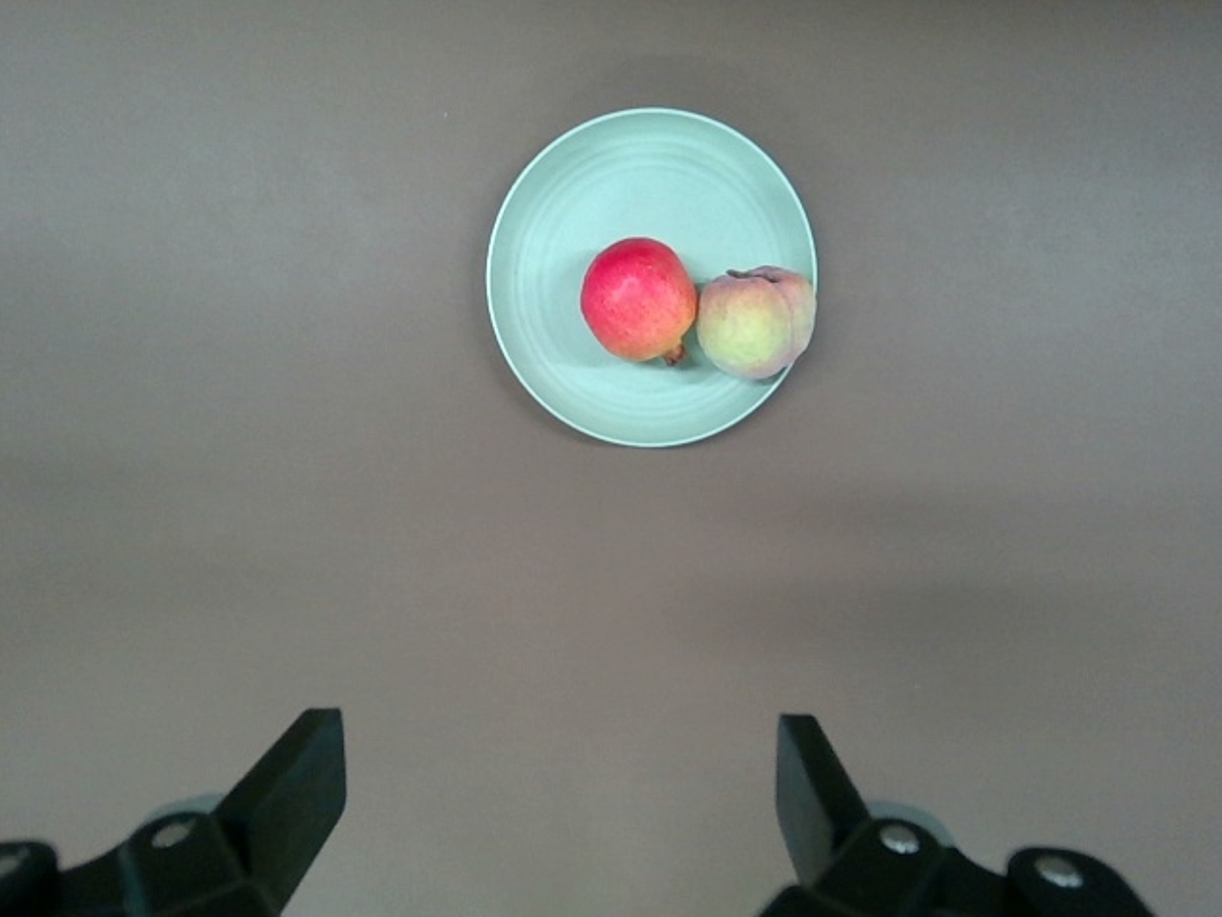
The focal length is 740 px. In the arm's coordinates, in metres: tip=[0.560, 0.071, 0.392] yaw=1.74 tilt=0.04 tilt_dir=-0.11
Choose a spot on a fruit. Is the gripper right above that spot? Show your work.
Fruit: at (638, 291)
Spot straight below the gripper: (602, 460)
Offset right in the image ≈ 0.027 m
Offset up in the image ≈ 0.118 m
Image right, in the arm's axes = (cos(yaw), sin(yaw)) = (cos(1.74), sin(1.74)) = (-0.168, 0.986)
Image up, in the arm's axes = (-sin(yaw), cos(yaw)) = (-0.986, -0.168)
Move = offset right · image right + offset up · image up = 0.027 · (-0.168, 0.986) + 0.118 · (-0.986, -0.168) = (-0.121, 0.007) m
Goal = tip + move = (0.560, 0.071) + (-0.121, 0.007) = (0.439, 0.078) m
Length of the move = √((-0.121)² + 0.007²) = 0.121 m
Lined up (within 0.02 m)? 0.121 ≥ 0.02, so no
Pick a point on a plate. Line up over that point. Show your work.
Plate: at (673, 176)
Spot straight below the gripper: (602, 460)
Offset right in the image ≈ 0.053 m
Offset up in the image ≈ 0.200 m
Image right, in the arm's axes = (cos(yaw), sin(yaw)) = (cos(1.74), sin(1.74)) = (-0.168, 0.986)
Image up, in the arm's axes = (-sin(yaw), cos(yaw)) = (-0.986, -0.168)
Move = offset right · image right + offset up · image up = 0.053 · (-0.168, 0.986) + 0.200 · (-0.986, -0.168) = (-0.206, 0.019) m
Goal = tip + move = (0.560, 0.071) + (-0.206, 0.019) = (0.354, 0.090) m
Length of the move = √((-0.206)² + 0.019²) = 0.207 m
Already lined up (within 0.02 m)? 0.207 ≥ 0.02, so no
